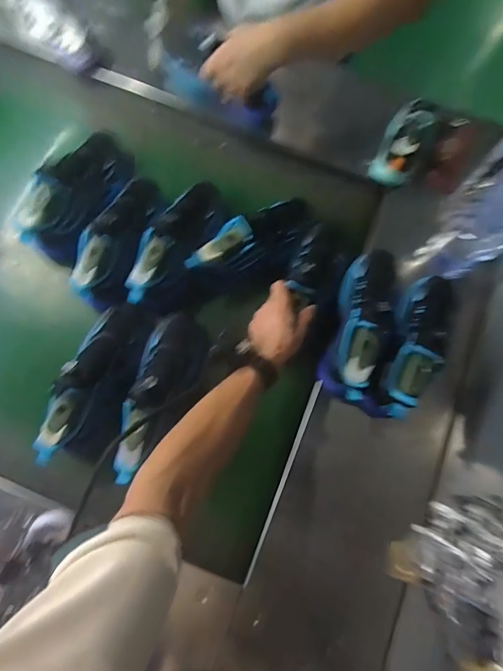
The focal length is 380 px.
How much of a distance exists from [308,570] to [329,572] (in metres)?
0.034

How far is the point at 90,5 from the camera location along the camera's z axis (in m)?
0.895

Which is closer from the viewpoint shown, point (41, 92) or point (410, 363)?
point (410, 363)

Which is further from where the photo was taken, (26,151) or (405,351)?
(26,151)

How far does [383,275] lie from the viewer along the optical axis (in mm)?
678

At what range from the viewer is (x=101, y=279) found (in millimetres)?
634

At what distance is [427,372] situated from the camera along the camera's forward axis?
1.861 feet

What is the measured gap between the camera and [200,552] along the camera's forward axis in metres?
0.575

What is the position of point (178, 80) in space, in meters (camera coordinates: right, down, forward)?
(-0.152, -0.533, 0.794)

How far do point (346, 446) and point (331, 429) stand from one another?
0.125ft

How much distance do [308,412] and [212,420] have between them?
0.961 feet

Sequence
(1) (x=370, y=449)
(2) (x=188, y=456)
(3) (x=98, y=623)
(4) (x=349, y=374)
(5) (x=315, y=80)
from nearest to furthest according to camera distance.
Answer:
(3) (x=98, y=623), (2) (x=188, y=456), (4) (x=349, y=374), (1) (x=370, y=449), (5) (x=315, y=80)

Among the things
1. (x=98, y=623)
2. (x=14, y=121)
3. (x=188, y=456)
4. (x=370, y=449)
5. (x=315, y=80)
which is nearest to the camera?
(x=98, y=623)

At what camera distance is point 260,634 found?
58.3 cm

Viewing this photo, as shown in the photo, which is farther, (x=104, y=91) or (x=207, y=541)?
(x=104, y=91)

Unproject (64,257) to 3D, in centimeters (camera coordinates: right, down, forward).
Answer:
(-35.4, -14.8, 72.0)

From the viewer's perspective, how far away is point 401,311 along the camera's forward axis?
0.672 metres

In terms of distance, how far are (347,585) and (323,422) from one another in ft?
0.813

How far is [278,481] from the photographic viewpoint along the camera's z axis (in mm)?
642

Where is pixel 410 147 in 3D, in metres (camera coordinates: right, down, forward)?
(0.288, -0.341, 0.688)

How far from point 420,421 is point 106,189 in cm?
71.6

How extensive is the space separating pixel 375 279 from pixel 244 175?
34.6 cm

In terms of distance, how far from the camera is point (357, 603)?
579 mm
